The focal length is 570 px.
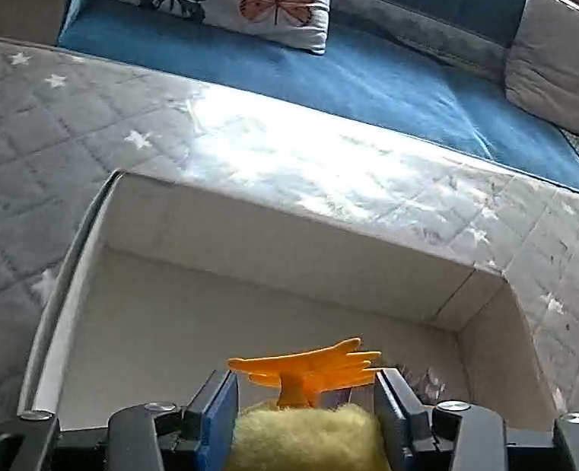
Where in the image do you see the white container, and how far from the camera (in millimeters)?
[303, 246], 351 millimeters

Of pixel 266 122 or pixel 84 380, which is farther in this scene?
pixel 266 122

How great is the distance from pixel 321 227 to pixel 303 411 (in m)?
0.207

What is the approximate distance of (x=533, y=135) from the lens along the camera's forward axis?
5.406ft

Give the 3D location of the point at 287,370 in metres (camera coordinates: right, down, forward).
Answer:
(-0.001, 0.039, 0.161)

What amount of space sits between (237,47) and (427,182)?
3.054 ft

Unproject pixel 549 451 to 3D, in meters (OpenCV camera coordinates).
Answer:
(0.045, 0.037, 0.085)

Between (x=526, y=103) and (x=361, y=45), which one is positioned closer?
(x=361, y=45)

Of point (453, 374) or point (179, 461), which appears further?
point (453, 374)

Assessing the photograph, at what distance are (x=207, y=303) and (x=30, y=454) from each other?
0.272 metres

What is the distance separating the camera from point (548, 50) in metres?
1.767

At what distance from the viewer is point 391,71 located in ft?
5.139

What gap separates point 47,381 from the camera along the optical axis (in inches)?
8.72

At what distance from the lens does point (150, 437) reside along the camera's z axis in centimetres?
8.8

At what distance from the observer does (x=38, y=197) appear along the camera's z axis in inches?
14.40

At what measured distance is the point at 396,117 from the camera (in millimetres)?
1372

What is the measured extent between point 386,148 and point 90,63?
0.309 meters

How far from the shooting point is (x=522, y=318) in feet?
1.130
